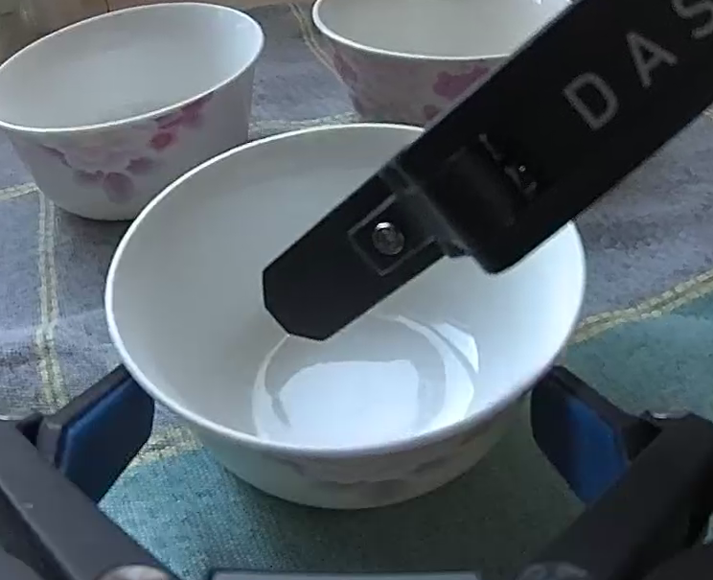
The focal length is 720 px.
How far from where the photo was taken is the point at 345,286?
0.420 ft

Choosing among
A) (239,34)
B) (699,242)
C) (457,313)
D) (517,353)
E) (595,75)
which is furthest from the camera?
(239,34)

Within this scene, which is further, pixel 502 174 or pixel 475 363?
pixel 475 363

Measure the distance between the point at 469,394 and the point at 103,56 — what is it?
0.224 m

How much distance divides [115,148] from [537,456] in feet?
0.519

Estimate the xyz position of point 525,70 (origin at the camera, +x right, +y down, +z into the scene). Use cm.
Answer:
(2.0, -2.6, 8.0)

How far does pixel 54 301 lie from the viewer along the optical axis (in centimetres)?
23.3

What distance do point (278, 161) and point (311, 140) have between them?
0.011 m

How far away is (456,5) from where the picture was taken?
31.9 cm

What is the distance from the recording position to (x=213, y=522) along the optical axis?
0.555 feet

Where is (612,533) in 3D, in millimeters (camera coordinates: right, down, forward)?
(28, 28, 73)

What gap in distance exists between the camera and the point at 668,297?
22.3 cm

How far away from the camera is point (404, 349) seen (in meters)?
0.180

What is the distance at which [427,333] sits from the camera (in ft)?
0.595

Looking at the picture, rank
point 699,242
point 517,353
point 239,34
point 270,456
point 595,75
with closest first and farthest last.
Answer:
point 595,75
point 270,456
point 517,353
point 699,242
point 239,34

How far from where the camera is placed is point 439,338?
0.179m

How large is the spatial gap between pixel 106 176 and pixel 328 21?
12.0 centimetres

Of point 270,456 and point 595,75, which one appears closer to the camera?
point 595,75

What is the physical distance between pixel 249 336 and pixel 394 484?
6.3cm

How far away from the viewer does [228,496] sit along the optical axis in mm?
174

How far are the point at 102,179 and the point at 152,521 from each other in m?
0.118

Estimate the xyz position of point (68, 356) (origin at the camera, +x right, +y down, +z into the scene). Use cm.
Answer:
(-9.1, 2.3, 21.3)

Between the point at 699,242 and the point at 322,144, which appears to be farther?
the point at 699,242
